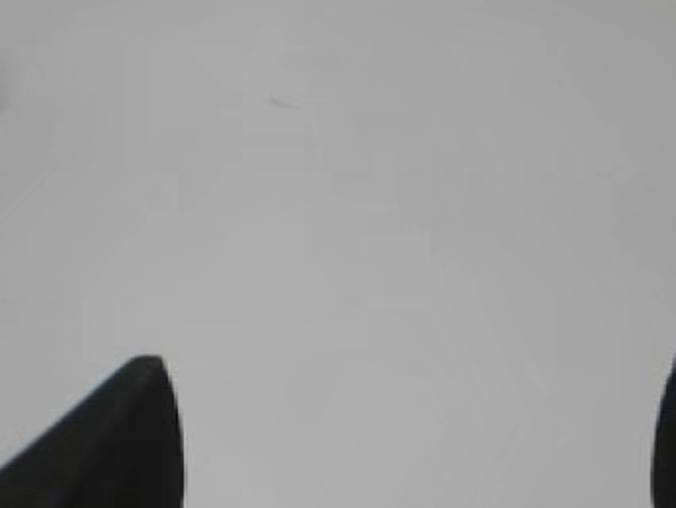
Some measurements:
Prompt: Along the viewing direction, how far away is the spot at x=153, y=89?
Response: 47.7 cm.

Prompt: Which one is deeper in the image, the spot at x=404, y=376 or the spot at x=257, y=78?
Response: The spot at x=257, y=78.

Prompt: Quick one: depth of the spot at x=588, y=238?
Response: 40.7 cm.

Prompt: I'd like the distance from the camera to the spot at x=131, y=242.
Response: 41.9 cm.

Prompt: Distance between the spot at x=657, y=252 and the spot at x=131, y=242 please
Response: 22.2 cm.

Prompt: Tell me the distance from the viewpoint to the spot at x=657, y=252.
Response: 40.0 cm.

